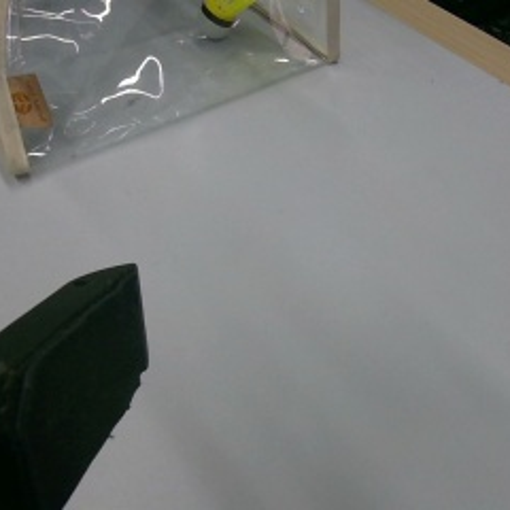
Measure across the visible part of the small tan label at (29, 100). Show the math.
Real size ~ 3.0 cm
Edge pixels: (22, 76), (37, 126)
Size in pixels = sqrt((37 - 22)**2 + (126 - 76)**2) = 52 px
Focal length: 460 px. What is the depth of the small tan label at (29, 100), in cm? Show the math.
Distance from the camera = focal length * real size / size in pixels = 460 * 3.0 / 52 = 26.5 cm
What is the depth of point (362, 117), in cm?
33.7
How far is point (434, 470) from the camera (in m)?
0.197
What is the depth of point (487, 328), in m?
0.241
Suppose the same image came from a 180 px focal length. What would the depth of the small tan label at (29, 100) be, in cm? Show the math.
Distance from the camera = focal length * real size / size in pixels = 180 * 3.0 / 52 = 10.4 cm
